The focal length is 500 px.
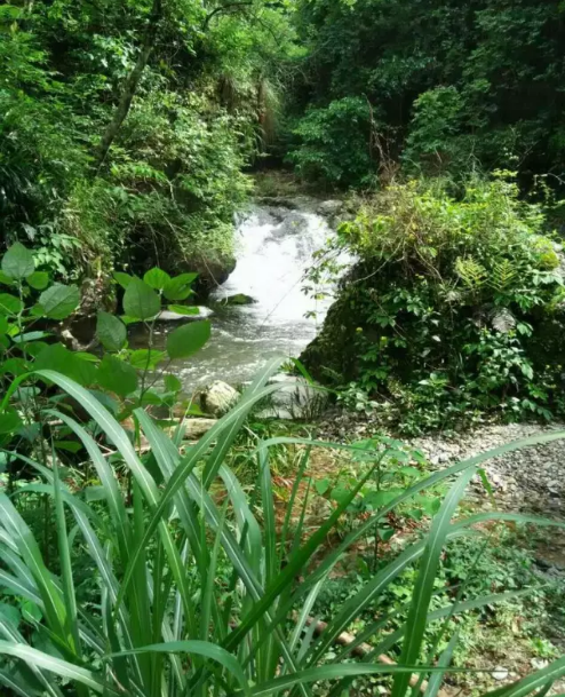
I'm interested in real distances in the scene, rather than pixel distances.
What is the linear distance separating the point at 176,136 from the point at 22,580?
6.93m

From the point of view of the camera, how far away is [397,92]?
11977 mm

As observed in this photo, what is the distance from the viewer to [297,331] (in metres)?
6.93

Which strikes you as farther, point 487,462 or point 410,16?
point 410,16

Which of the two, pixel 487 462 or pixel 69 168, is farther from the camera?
pixel 69 168

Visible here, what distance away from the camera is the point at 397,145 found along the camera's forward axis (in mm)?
11883

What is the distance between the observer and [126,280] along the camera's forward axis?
102 centimetres

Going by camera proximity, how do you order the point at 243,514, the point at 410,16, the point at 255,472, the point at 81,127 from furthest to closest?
the point at 410,16 > the point at 81,127 > the point at 255,472 > the point at 243,514

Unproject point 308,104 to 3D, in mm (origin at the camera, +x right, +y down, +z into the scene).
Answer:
(704, -6663, 13766)

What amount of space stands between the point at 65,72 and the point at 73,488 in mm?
6596

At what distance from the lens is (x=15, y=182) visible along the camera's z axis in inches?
170

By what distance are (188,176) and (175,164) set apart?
0.38 meters

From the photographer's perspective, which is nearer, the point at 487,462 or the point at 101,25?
the point at 487,462

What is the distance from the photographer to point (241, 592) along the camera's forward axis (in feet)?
4.26

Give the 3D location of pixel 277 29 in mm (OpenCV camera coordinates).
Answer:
(-113, -7033, 11094)

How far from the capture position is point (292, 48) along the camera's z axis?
38.7 ft

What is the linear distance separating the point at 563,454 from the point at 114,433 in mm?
2862

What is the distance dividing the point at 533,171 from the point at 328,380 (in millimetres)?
6631

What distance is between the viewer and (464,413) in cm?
327

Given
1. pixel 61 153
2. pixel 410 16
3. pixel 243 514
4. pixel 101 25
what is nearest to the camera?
pixel 243 514

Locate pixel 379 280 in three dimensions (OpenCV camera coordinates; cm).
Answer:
(74, -52, 385)

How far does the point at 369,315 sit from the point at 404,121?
34.1ft

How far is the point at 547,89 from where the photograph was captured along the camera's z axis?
846 centimetres
